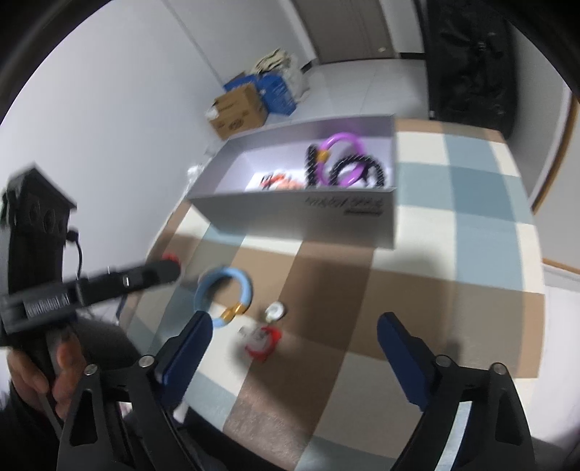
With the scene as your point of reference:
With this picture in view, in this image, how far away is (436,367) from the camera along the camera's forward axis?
0.06 metres

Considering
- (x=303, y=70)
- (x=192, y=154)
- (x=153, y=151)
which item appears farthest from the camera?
(x=303, y=70)

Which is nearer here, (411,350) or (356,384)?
(411,350)

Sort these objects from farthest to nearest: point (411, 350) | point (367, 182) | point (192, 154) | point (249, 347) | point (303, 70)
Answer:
point (303, 70) > point (192, 154) > point (367, 182) > point (249, 347) > point (411, 350)

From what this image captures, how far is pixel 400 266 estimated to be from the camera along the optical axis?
5.85 inches

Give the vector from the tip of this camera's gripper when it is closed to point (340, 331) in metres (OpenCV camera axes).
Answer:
(0.028, 0.017, 0.013)

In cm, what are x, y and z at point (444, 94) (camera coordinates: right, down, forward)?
(29.5, -31.3, 28.5)

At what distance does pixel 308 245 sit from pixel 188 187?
106.4cm

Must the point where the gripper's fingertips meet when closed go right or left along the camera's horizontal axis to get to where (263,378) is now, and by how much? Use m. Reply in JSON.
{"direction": "left", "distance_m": 0.025}

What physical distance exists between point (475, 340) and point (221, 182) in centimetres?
26.9

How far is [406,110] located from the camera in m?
0.91

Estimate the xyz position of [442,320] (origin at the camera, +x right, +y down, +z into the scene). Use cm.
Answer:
(9.5, 4.5, 11.8)

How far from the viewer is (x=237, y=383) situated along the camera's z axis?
0.475 feet

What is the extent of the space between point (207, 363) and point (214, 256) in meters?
0.11

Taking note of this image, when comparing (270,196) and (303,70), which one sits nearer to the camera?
(270,196)

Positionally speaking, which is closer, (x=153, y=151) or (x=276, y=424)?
(x=276, y=424)

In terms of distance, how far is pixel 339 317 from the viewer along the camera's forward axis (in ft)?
0.48

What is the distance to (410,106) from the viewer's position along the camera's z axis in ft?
3.01

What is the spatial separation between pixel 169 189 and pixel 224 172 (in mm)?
925

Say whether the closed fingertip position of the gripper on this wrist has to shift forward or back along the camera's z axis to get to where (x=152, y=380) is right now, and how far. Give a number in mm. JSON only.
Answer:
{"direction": "back", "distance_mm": 72}

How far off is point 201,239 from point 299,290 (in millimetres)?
144

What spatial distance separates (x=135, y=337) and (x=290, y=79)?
155.1 centimetres

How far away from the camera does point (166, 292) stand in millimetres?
223

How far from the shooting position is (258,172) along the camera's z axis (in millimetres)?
265

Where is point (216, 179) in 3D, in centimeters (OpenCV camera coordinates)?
(-8.5, -7.8, 22.0)

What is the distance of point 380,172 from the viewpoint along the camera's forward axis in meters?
0.17

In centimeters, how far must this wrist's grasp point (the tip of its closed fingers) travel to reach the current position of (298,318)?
3.1
